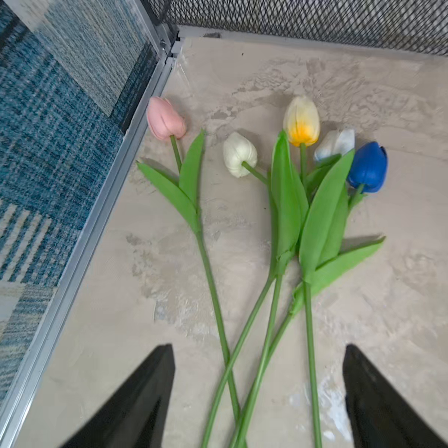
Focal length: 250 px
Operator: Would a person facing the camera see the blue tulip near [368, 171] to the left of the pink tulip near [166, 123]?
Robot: Yes.
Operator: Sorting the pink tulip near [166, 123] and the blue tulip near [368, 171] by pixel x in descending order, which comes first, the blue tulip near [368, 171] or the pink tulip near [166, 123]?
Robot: The blue tulip.
